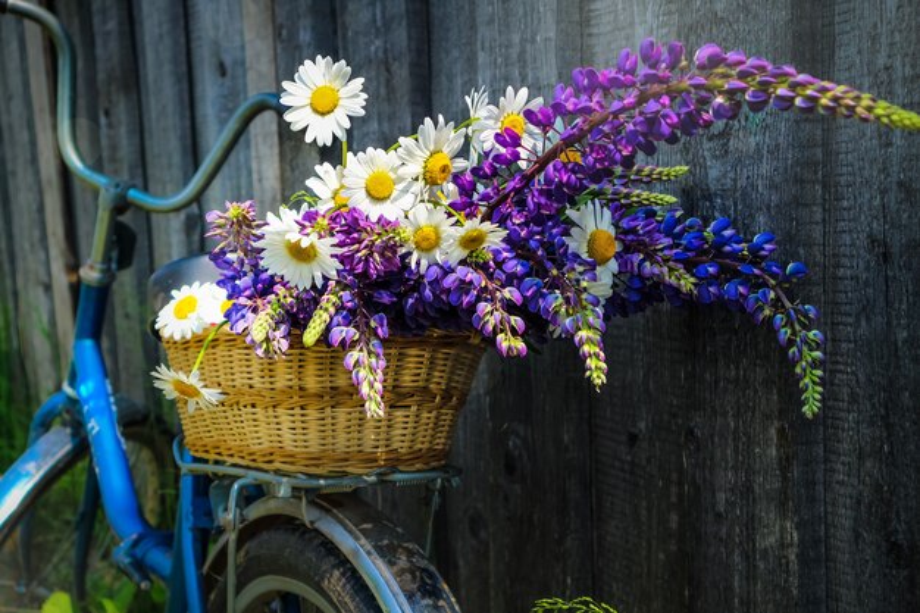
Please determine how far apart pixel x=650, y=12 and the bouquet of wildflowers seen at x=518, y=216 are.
416 mm.
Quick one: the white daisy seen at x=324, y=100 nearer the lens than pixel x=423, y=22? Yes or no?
Yes.
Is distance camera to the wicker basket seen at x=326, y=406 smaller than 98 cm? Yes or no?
No.
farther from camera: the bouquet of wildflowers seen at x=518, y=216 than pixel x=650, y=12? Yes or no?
No.
